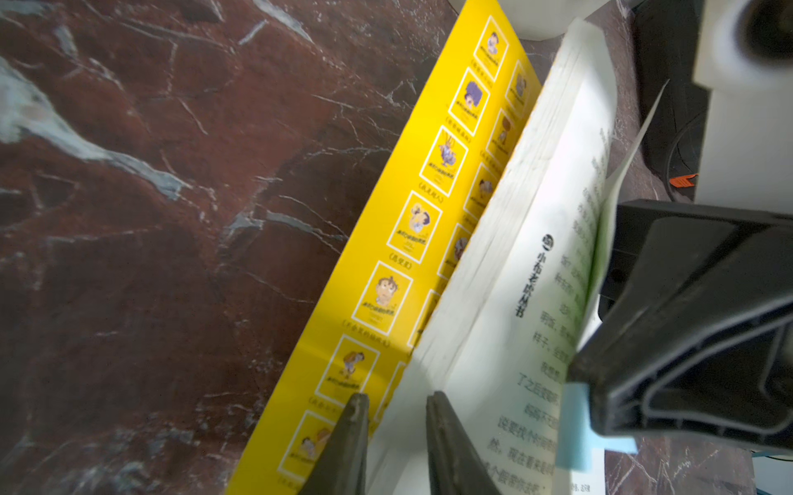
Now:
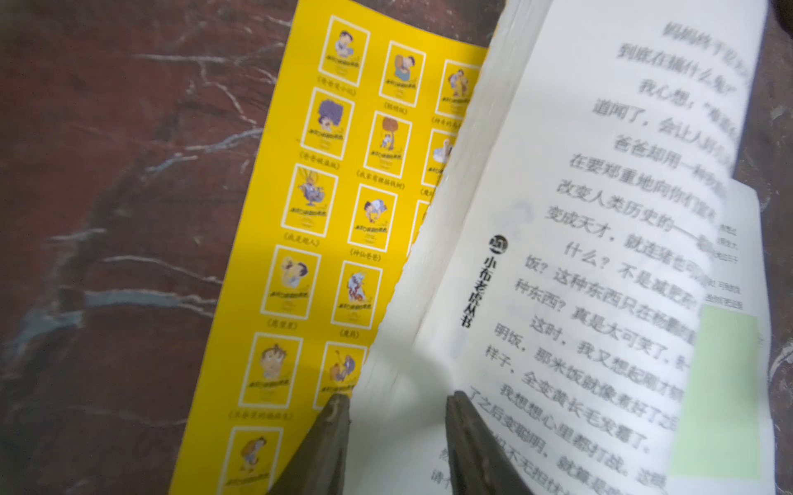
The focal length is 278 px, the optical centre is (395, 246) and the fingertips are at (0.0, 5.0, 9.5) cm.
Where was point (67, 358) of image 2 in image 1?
[251, 245]
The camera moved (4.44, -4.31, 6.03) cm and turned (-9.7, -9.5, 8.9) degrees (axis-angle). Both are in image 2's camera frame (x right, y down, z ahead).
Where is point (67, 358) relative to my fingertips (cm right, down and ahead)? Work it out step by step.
Match in image 1: (251, 245)
Lens distortion: small
Corrected for the turn = (251, 245) rotated by (9.7, 9.5, -8.9) degrees = (302, 217)
Shift in x = 302 − 67 = 235 px
Pixels from centre = 302 − 395 = -93 px
Depth = (focal length × move right − pixels from centre × move ahead) / shift = (278 × 4.44 − (-93) × 6.03) / 235 = (1234.32 − (-560.79)) / 235 = 1795.11 / 235 = 7.6 cm
Right of the camera ≈ -9.0 cm
Down from the camera ≈ 2.9 cm
From the fingertips = (right, down, depth) − fingertips = (-9.0, 2.9, 7.6) − (0.0, 5.0, 9.5) = (-9.0, -2.1, -1.9) cm
Between the fingers? no
